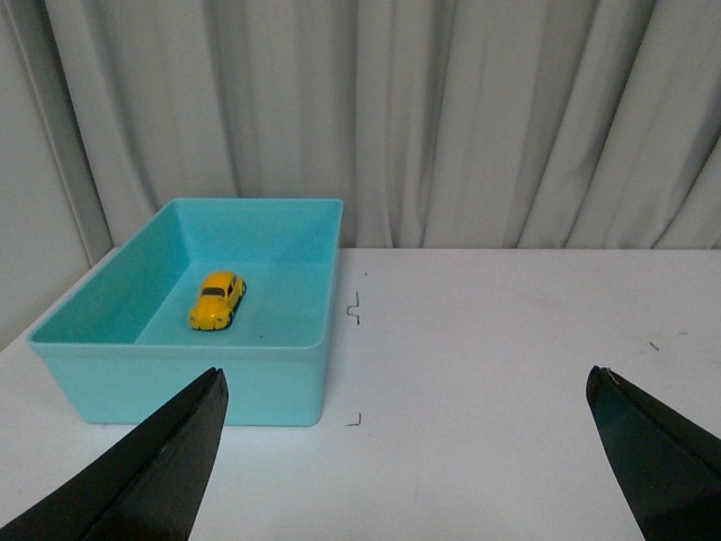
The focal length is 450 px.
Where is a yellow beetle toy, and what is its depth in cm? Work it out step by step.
Pixel: (216, 300)
Edges: (205, 331), (229, 272)
Size in the image = sqrt((229 - 205)^2 + (331 - 272)^2) = 64 px
True size: about 7.9 cm
Distance = focal length * true size / size in the image = 450 * 7.9 / 64 = 55.5 cm
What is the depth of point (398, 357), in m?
0.493
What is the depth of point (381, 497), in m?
0.355
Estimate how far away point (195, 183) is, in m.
0.601
